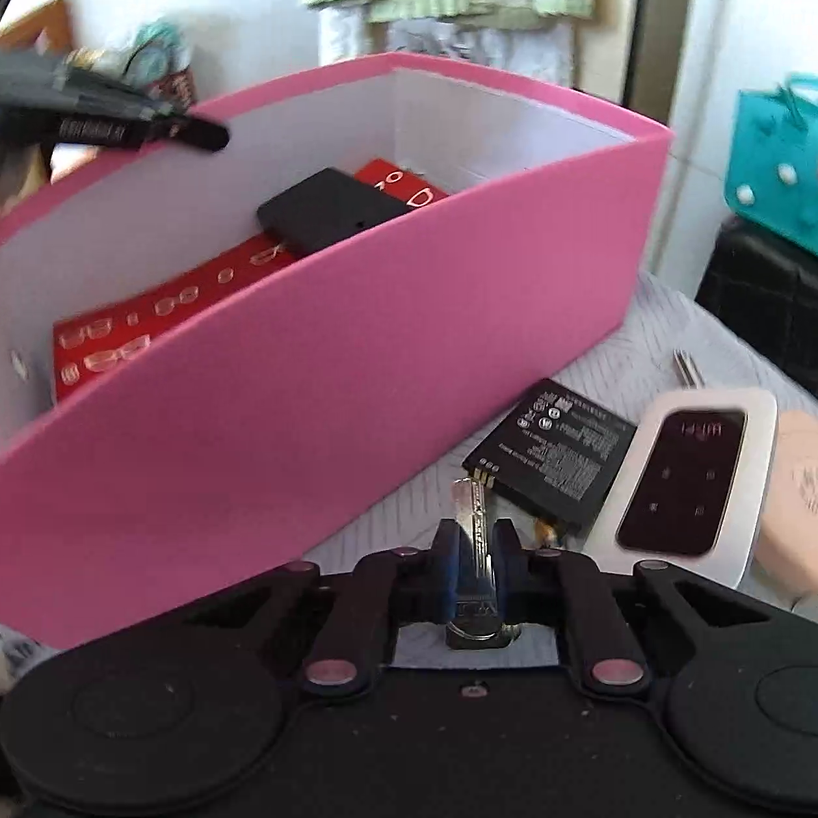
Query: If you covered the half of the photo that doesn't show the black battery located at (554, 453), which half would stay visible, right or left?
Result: right
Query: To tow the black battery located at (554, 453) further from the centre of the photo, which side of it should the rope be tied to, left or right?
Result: right
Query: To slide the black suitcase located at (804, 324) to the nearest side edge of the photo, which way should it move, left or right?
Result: right
